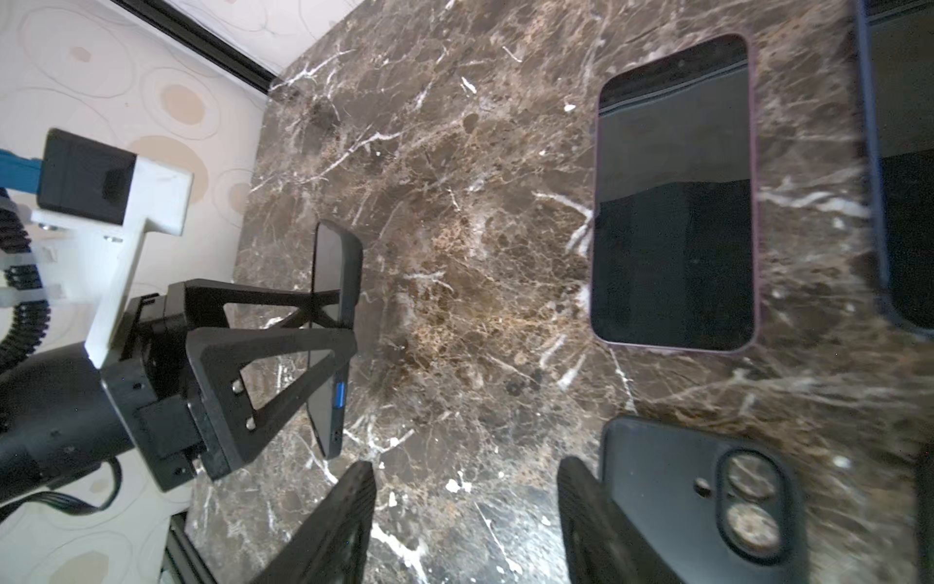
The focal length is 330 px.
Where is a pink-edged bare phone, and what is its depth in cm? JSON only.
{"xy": [673, 266], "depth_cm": 16.1}
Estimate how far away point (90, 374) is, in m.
0.149
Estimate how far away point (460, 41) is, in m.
0.295
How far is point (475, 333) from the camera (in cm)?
23.3
